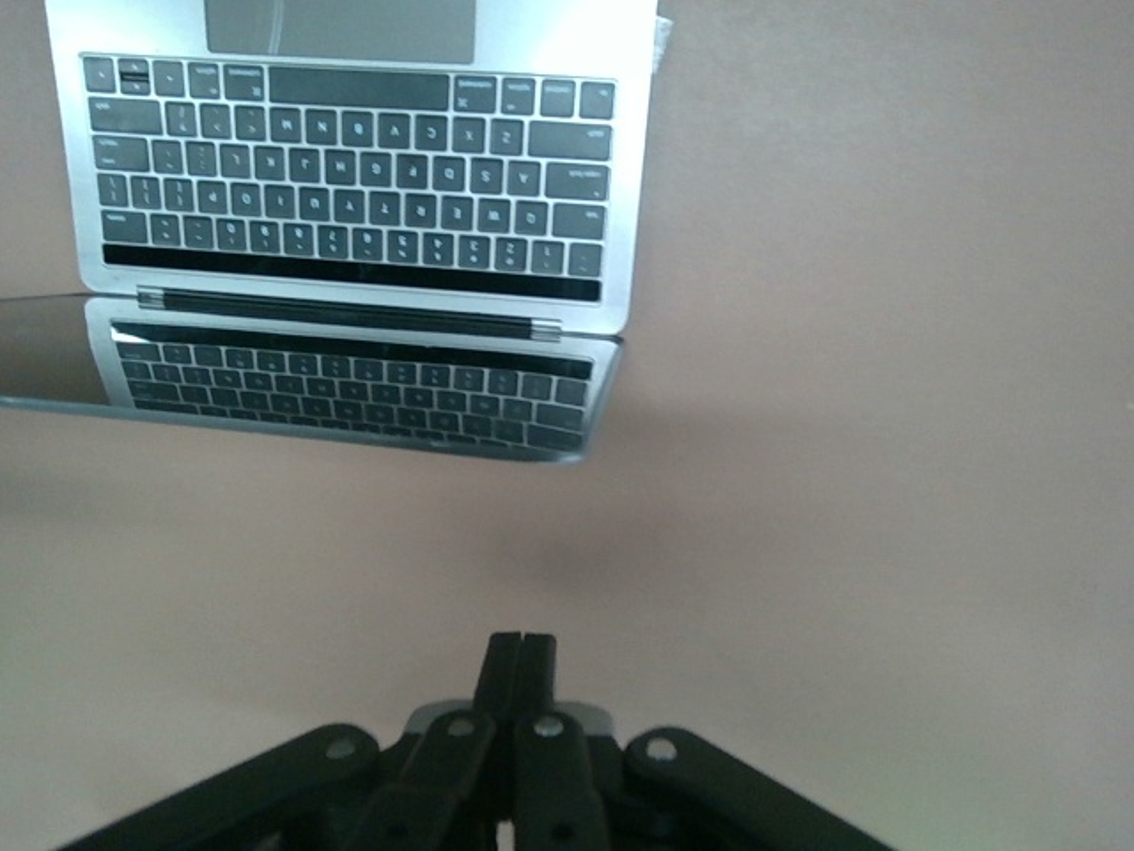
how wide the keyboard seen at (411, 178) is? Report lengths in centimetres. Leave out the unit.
10.0
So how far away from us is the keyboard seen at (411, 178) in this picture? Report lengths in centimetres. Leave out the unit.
34.0
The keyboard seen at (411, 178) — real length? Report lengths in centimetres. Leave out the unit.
27.1
